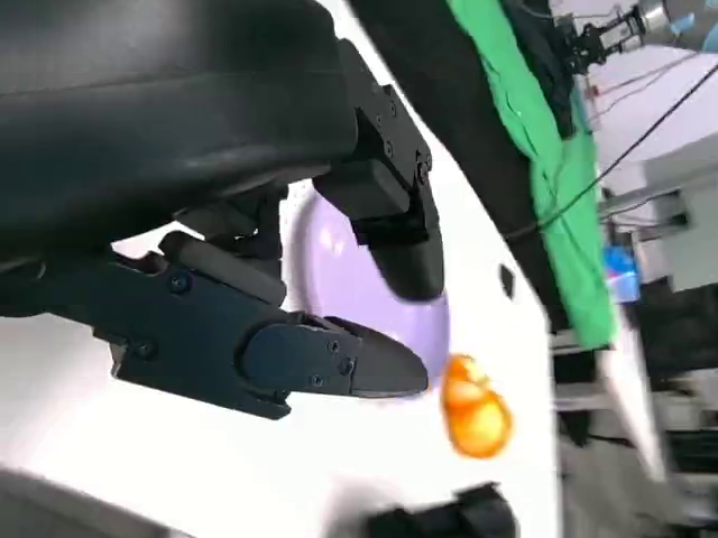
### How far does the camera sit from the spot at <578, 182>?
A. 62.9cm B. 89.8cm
B.

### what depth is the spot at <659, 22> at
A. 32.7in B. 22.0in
A.

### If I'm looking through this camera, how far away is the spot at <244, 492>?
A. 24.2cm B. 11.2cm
A.

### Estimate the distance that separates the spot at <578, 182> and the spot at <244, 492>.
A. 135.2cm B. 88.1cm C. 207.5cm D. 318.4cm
B.

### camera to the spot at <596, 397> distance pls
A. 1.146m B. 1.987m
A.

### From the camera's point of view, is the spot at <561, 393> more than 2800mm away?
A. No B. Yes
A.

